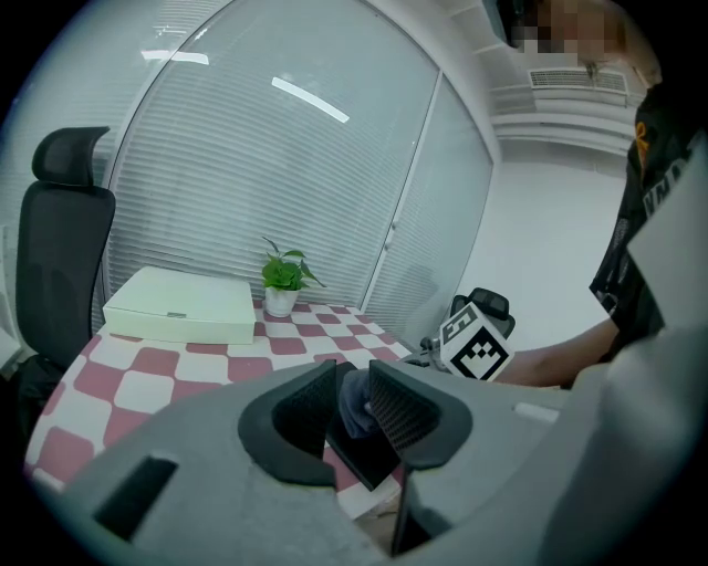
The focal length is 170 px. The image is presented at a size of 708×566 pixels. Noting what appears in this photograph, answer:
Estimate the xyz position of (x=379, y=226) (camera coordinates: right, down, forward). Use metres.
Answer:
(0.121, -0.264, 0.763)

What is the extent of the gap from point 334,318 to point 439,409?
0.571 metres

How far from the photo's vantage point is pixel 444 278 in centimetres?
126.9

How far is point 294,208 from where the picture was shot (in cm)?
54.2

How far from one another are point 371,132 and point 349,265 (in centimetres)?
60.5

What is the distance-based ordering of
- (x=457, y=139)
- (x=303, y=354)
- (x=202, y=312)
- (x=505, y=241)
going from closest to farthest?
(x=202, y=312), (x=303, y=354), (x=457, y=139), (x=505, y=241)

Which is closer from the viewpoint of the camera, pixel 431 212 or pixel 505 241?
pixel 431 212

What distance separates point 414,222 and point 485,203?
46.26 inches

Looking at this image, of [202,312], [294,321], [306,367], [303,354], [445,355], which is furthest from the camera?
[294,321]

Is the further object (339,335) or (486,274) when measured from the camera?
(486,274)

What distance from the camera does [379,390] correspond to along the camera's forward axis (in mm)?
96

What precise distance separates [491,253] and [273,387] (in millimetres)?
1834

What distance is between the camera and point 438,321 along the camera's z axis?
58.75 inches

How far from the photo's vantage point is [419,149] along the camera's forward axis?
0.712m

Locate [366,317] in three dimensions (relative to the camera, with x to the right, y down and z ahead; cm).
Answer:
(5.3, 15.8, 71.4)

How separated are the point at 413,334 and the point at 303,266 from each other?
111.3 cm

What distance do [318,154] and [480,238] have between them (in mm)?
1610

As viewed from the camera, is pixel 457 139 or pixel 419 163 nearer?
pixel 419 163

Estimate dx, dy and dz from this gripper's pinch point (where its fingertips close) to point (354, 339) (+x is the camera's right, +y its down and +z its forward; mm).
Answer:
(-8, 129, 395)

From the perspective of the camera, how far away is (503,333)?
1.004 metres

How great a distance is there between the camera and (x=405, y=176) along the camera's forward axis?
0.742 meters

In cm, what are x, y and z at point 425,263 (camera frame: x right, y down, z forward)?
(47.2, -12.0, 105.9)

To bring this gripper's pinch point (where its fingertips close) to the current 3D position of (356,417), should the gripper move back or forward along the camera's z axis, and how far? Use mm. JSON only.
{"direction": "forward", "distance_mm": 76}

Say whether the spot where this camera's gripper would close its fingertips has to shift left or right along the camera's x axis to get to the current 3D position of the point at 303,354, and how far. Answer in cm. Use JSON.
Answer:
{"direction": "left", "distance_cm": 12.7}

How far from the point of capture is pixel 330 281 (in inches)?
28.30

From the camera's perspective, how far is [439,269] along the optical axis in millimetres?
1189

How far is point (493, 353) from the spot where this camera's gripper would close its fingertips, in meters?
0.145
